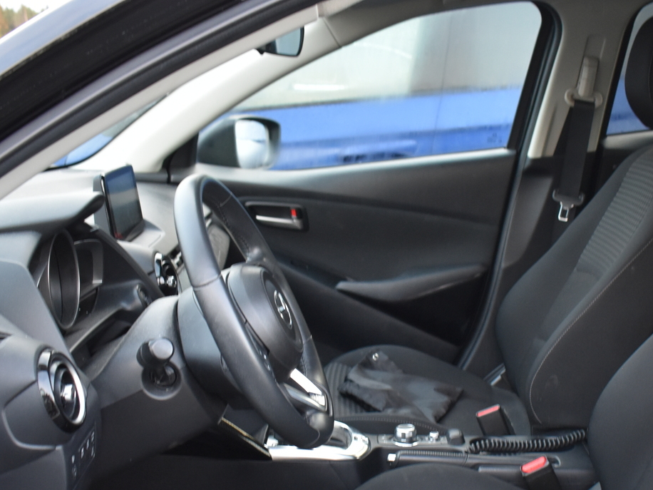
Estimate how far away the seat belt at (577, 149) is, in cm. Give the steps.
Edges: (588, 55), (569, 220)
Physical size: about 38.0 cm
Size in pixels = sqrt((588 - 569)^2 + (220 - 55)^2) = 166 px
Focal length: about 860 px
Distance from the camera = focal length * physical size / size in pixels = 860 * 38.0 / 166 = 196.9 cm
